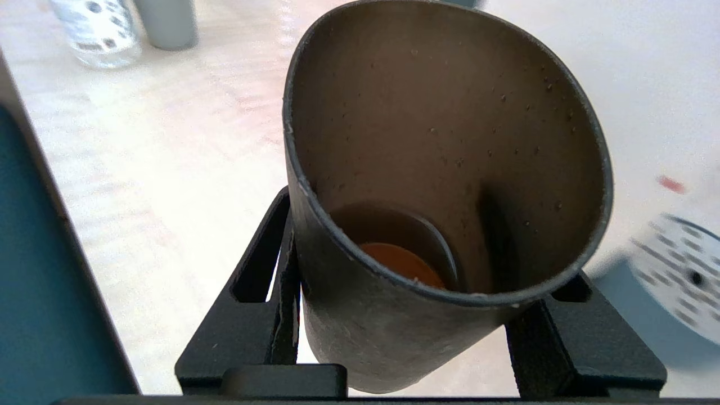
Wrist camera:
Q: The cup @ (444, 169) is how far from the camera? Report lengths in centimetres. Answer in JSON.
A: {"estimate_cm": 10.7}
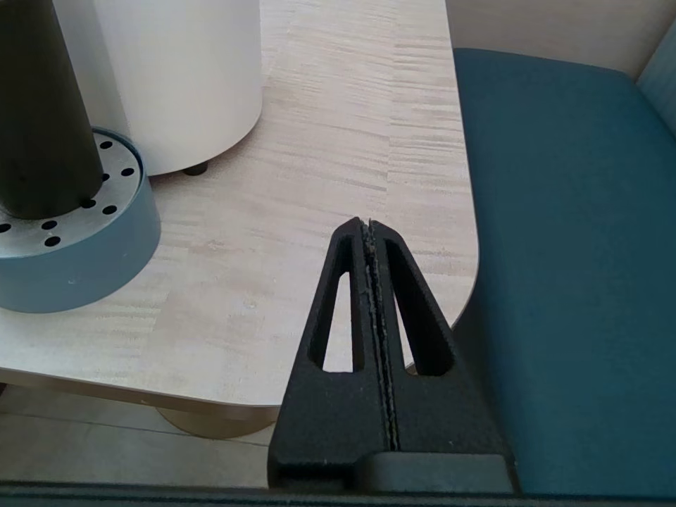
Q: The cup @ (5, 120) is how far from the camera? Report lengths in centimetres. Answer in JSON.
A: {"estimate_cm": 20.3}
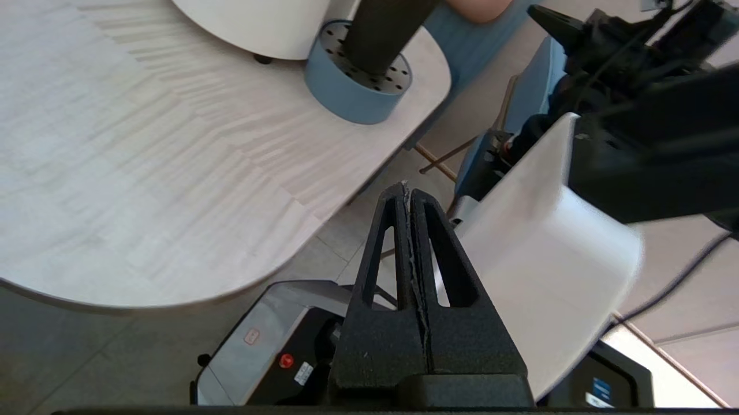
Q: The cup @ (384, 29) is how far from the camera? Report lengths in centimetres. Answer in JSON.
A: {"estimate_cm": 37.1}
